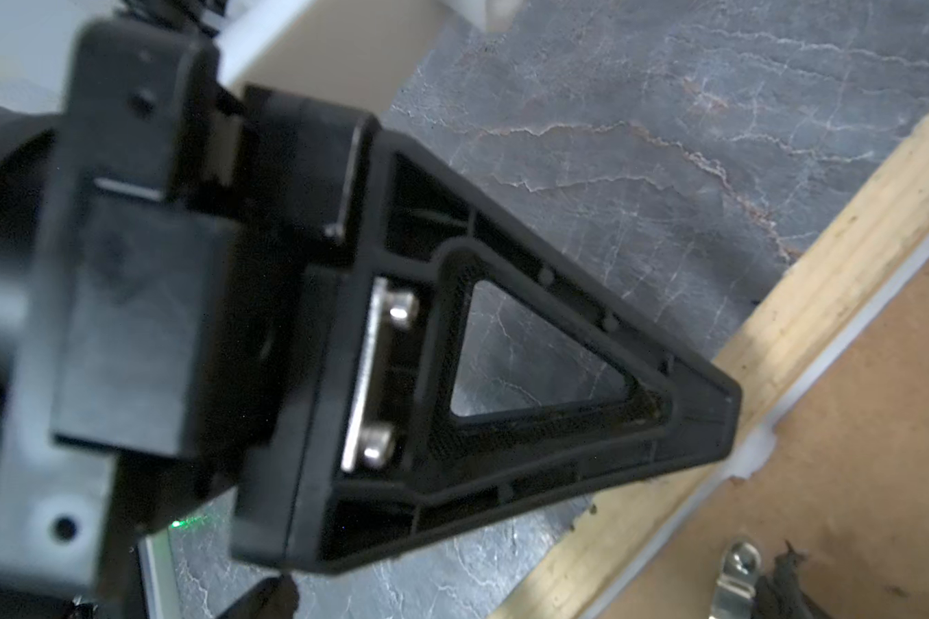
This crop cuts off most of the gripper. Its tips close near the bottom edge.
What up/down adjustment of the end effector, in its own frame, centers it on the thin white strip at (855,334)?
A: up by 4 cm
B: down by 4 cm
A

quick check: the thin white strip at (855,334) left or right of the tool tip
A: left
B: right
B

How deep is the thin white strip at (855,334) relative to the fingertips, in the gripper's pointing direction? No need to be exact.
3 cm.

